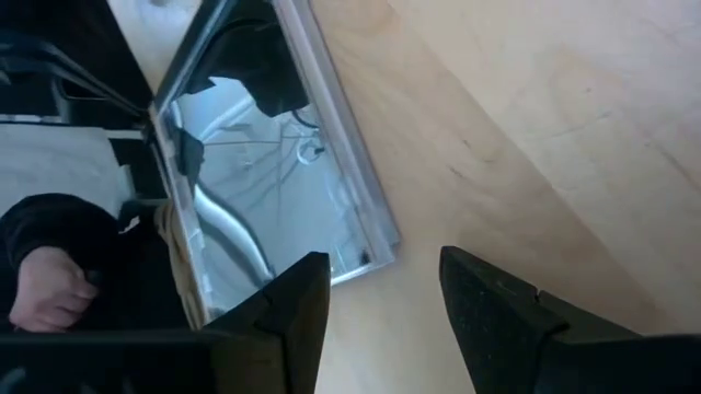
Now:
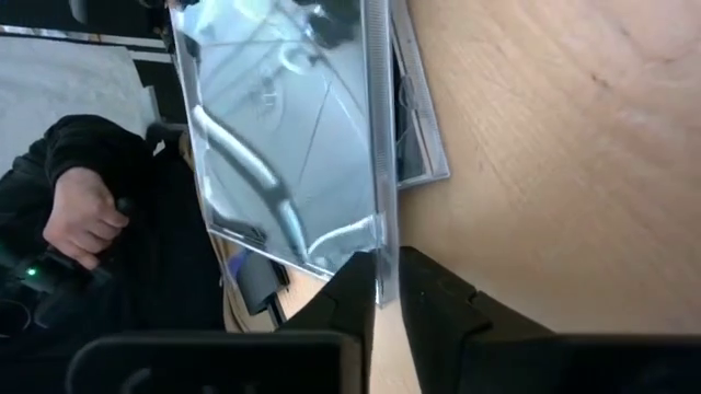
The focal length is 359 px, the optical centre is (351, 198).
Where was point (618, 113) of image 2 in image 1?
[471, 195]
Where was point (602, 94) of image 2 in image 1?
[460, 182]
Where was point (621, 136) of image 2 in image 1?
[475, 210]
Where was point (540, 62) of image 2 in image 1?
[421, 160]
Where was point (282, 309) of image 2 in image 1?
hidden
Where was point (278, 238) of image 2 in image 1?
hidden
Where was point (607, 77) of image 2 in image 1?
[460, 170]
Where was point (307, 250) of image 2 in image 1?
hidden
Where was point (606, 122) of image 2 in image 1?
[465, 201]
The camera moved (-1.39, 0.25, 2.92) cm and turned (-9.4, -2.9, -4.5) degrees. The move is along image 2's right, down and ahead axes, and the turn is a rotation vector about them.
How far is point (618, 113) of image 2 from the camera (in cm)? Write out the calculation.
Match in image 1: (471, 195)
Lens distortion: small
With the camera's turn undone = (471, 195) rotated by (9.4, 2.9, 4.5) degrees = (496, 145)
Shift in x = 496 - 618 = -122 px
Pixels from centre = 496 - 351 = 145 px
Depth = (focal length · move right - pixels from centre · move ahead) / shift = (359 · (-1.39) - 145 · 2.92) / (-122) = (-499.01 - 423.4) / (-122) = -922.41 / (-122) = 7.6 cm
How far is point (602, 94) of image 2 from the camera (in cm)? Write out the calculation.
Match in image 1: (460, 182)
Lens distortion: small
With the camera's turn undone = (460, 182) rotated by (9.4, 2.9, 4.5) degrees = (486, 131)
Shift in x = 486 - 602 = -116 px
Pixels from centre = 486 - 351 = 135 px
Depth = (focal length · move right - pixels from centre · move ahead) / shift = (359 · (-1.39) - 135 · 2.92) / (-116) = (-499.01 - 394.2) / (-116) = -893.21 / (-116) = 7.7 cm
